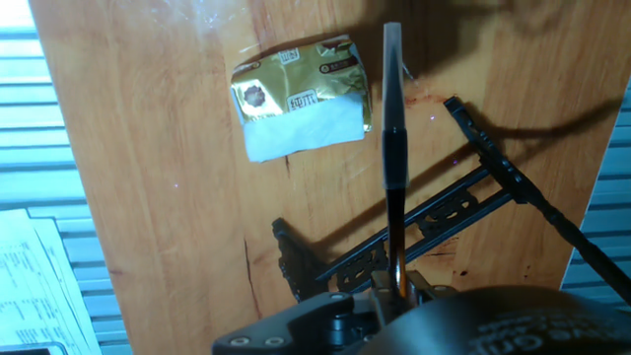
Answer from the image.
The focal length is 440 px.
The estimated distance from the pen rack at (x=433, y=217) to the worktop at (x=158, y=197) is 30.4 centimetres.
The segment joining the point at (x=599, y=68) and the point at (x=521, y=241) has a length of 23.3 centimetres.
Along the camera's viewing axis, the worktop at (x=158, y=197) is 50.7 centimetres out.
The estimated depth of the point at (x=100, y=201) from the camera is 50.3 centimetres.
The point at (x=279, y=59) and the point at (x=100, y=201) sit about 26.8 centimetres from each other.
